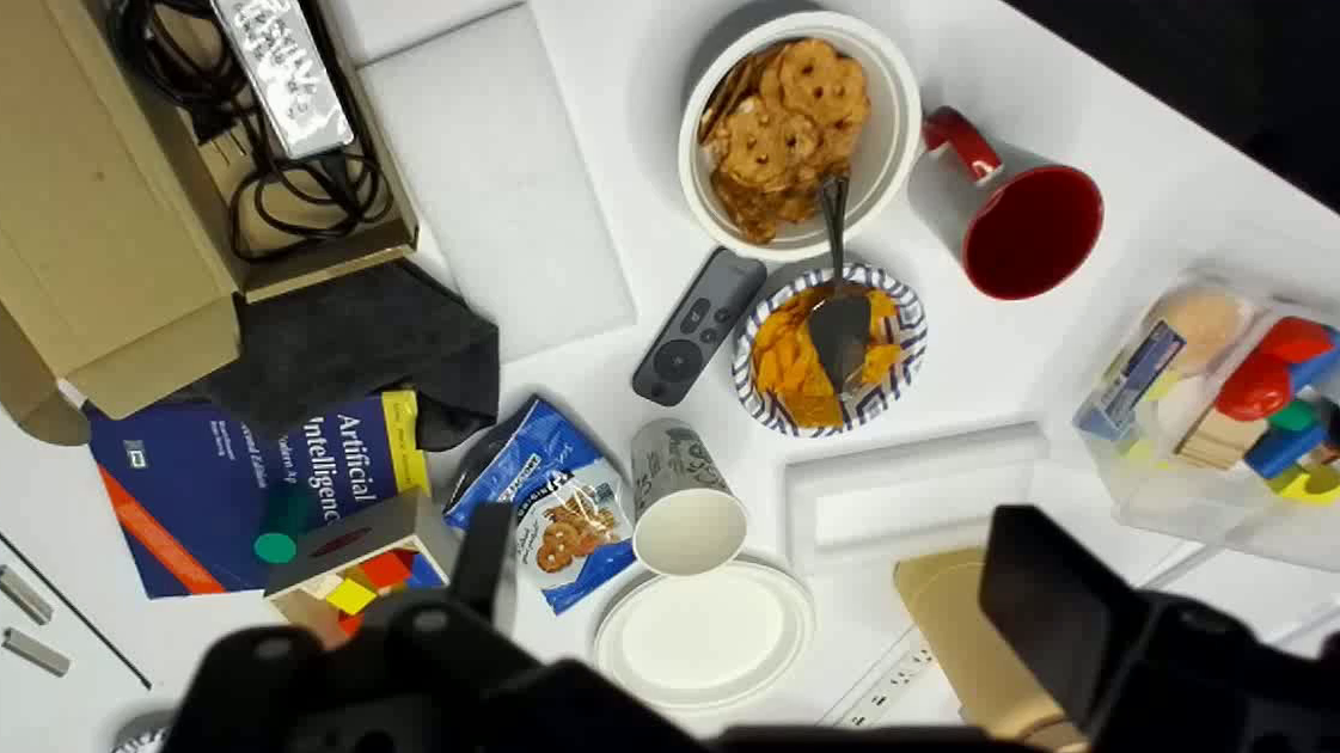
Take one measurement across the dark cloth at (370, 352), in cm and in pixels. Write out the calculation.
True size ≈ 17.7 cm
Opposite edges: (241, 343), (499, 361)
Apparent size = sqrt((499 - 241)^2 + (361 - 343)^2) = 259 px
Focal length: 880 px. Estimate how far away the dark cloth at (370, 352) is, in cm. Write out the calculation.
Depth = focal length * true size / apparent size = 880 * 17.7 / 259 = 60.1 cm
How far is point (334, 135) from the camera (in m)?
0.52
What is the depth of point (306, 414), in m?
0.60
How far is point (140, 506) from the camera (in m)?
0.67
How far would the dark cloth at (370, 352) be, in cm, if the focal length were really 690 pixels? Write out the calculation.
Depth = focal length * true size / apparent size = 690 * 17.7 / 259 = 47.2 cm
